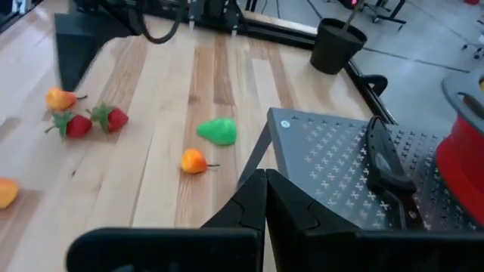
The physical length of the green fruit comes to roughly sixty millimetres.
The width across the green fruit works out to thirty-nine millimetres.
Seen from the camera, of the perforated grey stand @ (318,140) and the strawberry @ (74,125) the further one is the strawberry.
